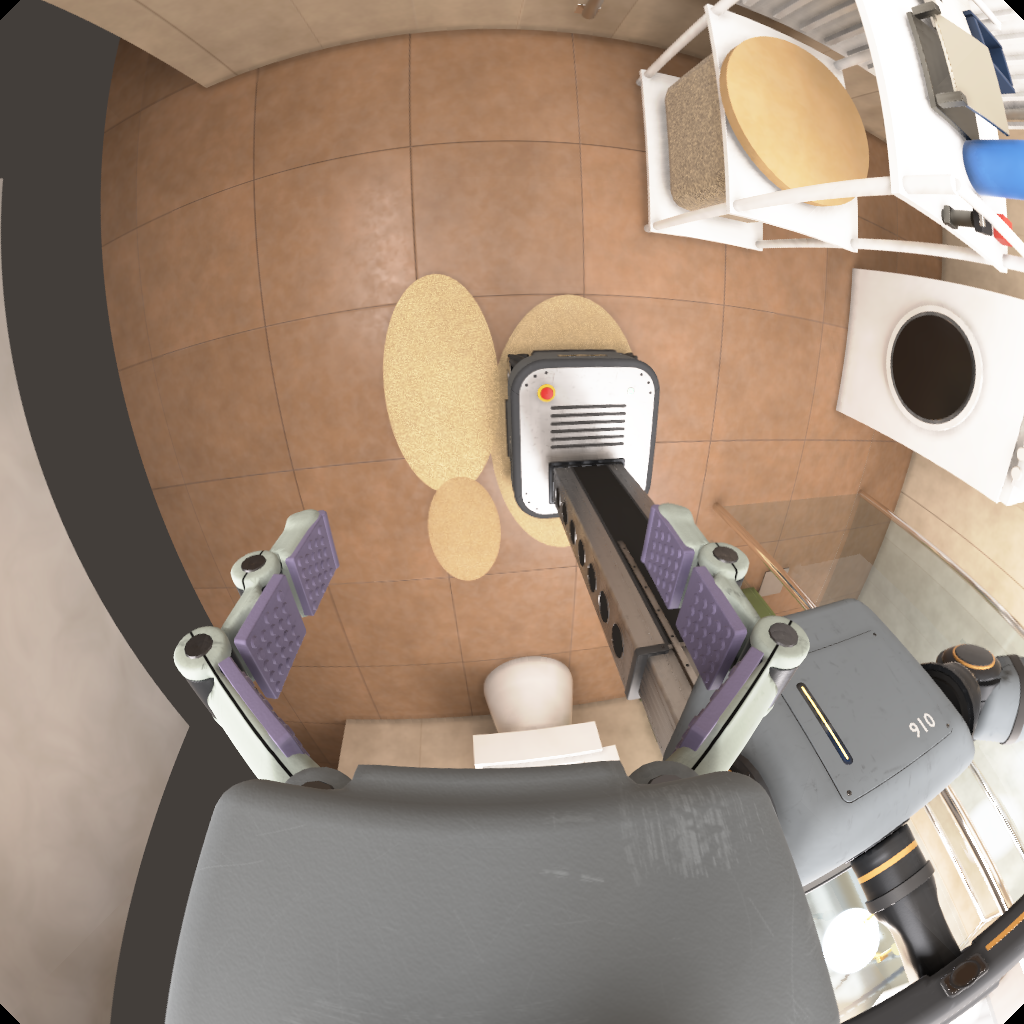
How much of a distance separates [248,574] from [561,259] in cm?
129.2

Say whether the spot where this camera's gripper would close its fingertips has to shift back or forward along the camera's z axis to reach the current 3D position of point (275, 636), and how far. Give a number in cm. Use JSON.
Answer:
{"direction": "back", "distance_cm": 4.6}

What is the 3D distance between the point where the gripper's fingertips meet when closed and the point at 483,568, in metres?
1.49

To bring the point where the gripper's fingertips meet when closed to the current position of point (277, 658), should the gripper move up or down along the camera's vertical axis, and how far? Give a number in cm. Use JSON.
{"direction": "down", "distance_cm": 2.9}

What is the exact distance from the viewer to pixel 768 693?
0.249 feet

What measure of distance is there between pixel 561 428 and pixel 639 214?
741 millimetres

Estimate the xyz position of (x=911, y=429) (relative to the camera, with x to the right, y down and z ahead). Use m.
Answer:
(1.425, -0.294, 1.033)

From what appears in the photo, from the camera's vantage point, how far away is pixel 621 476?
1.10 metres

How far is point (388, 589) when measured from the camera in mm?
1627

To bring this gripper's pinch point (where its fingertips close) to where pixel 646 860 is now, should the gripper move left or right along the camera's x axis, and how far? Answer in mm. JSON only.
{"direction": "right", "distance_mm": 22}

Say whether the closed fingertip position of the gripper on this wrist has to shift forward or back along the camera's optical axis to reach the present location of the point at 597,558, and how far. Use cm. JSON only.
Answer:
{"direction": "forward", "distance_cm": 64.2}

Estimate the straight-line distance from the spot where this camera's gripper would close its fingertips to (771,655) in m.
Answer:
0.09

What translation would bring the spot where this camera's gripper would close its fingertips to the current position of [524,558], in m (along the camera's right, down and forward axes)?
(0.055, 0.169, 1.477)

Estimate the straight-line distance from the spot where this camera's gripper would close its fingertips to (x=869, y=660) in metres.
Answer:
0.39

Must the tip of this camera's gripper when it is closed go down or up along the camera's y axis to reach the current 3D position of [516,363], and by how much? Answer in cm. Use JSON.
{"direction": "up", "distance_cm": 42.7}

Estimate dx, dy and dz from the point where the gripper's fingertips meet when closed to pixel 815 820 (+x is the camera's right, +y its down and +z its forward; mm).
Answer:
(211, 199, 42)

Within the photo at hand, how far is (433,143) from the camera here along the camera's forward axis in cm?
89.9

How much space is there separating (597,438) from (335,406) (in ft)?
2.69

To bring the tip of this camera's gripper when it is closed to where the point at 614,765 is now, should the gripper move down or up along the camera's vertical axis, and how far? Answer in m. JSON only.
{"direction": "down", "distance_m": 0.028}

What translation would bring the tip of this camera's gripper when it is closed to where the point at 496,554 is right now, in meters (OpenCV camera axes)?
(-0.050, 0.151, 1.449)
